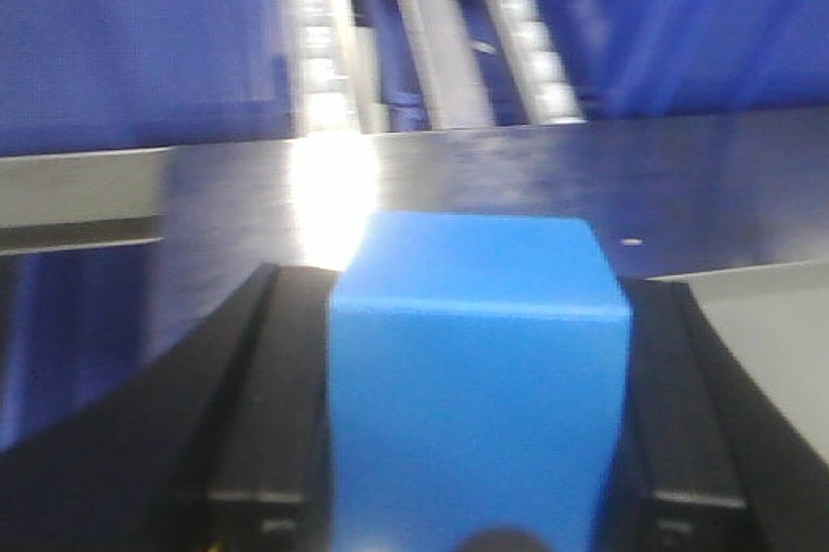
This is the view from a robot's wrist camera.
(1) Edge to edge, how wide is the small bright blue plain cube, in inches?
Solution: 1.4
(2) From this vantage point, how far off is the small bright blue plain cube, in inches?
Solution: 3.6
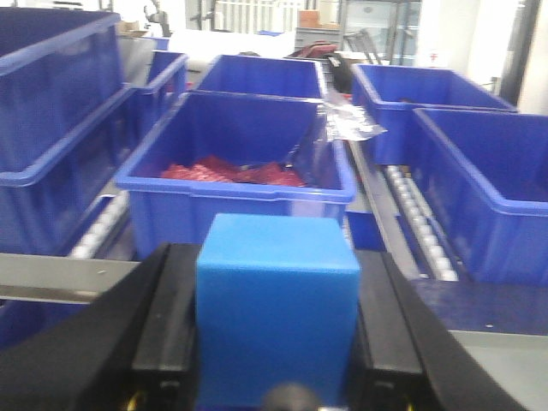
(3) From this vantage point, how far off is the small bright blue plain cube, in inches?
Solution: 3.4
